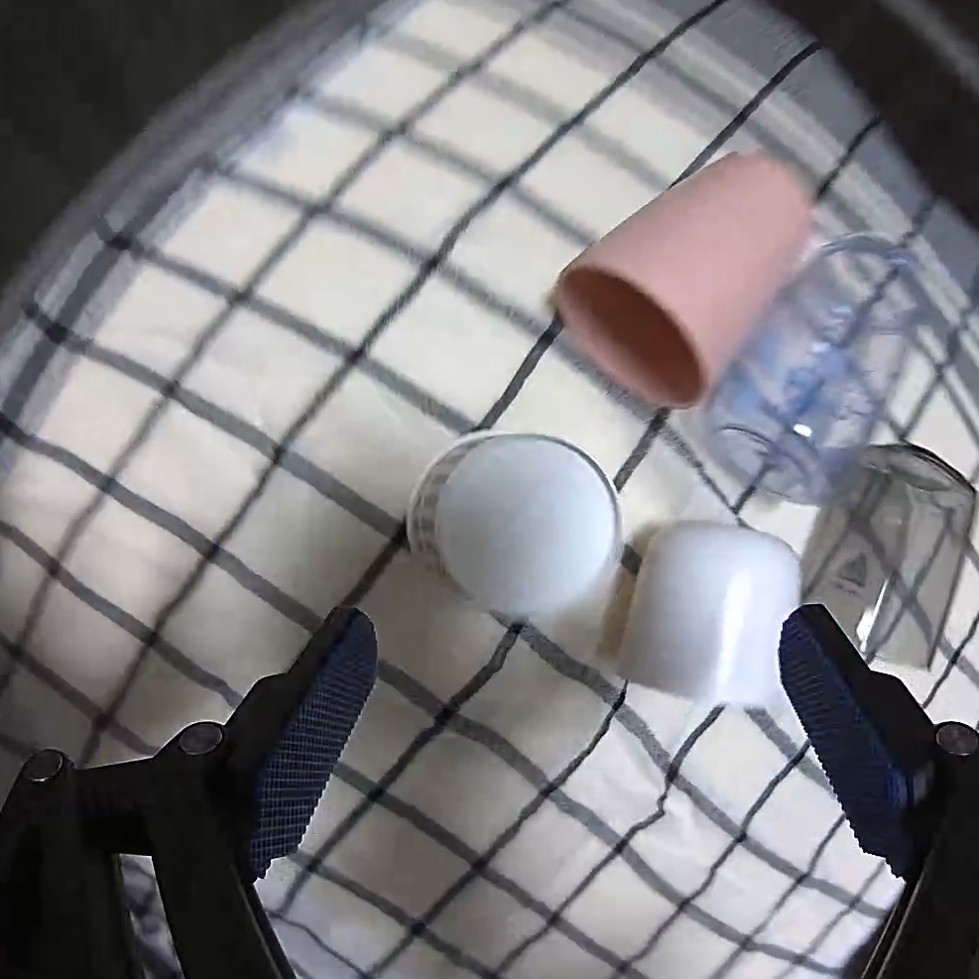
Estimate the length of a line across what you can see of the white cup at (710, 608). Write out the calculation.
True size ≈ 6.5 cm
Endpoints: (696, 700), (725, 523)
Apparent size = sqrt((725 - 696)^2 + (700 - 523)^2) = 179 px
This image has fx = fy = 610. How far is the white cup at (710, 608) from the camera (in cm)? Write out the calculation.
Depth = focal length * true size / apparent size = 610 * 6.5 / 179 = 22.2 cm
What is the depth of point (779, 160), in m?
0.305
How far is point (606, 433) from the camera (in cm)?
26.8
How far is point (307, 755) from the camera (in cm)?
8.0
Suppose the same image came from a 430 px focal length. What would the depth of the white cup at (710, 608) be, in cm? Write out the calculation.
Depth = focal length * true size / apparent size = 430 * 6.5 / 179 = 15.6 cm
